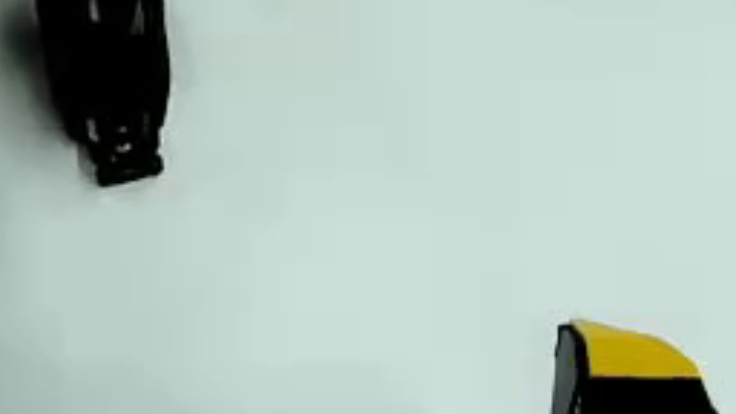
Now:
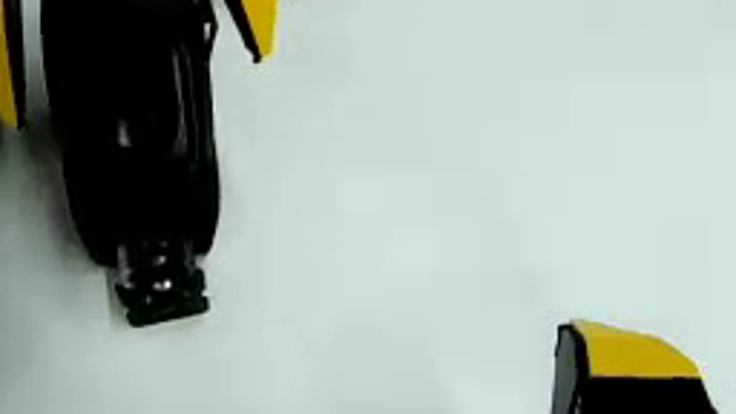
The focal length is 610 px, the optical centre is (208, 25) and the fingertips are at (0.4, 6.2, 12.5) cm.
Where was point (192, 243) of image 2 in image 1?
[149, 116]
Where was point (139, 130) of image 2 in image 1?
[106, 8]
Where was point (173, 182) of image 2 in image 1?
[132, 51]
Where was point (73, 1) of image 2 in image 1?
out of view
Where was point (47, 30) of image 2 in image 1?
out of view
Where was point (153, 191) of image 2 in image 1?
[116, 56]
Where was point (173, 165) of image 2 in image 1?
[133, 39]
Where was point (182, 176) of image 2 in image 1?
[140, 48]
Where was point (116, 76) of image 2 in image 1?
out of view
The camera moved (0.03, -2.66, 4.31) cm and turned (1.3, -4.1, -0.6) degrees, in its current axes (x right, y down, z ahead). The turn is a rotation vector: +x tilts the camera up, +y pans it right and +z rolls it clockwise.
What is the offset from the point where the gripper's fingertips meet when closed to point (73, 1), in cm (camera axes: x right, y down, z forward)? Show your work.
Match in image 1: out of view, so can't triangulate
Estimated depth ≈ 16.7 cm
Right of the camera = (x - centre x) × depth / focal length = (73 - 208) × 16.7 / 610 = -3.7 cm
Down from the camera = (y - centre y) × depth / focal length = (1 - 25) × 16.7 / 610 = -0.7 cm
Offset = (right, down, depth) - fingertips = (-3.7, -0.7, 16.7) - (0.4, 6.2, 12.5) = (-4.1, -6.9, 4.2) cm
Between the fingers? no
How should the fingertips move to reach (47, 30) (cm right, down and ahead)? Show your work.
Match in image 1: out of view, so can't triangulate
Estimated depth ≈ 17.4 cm
Right of the camera = (x - centre x) × depth / focal length = (47 - 208) × 17.4 / 610 = -4.6 cm
Down from the camera = (y - centre y) × depth / focal length = (30 - 25) × 17.4 / 610 = 0.1 cm
Offset = (right, down, depth) - fingertips = (-4.6, 0.1, 17.4) - (0.4, 6.2, 12.5) = (-5.0, -6.1, 4.9) cm
Between the fingers? no
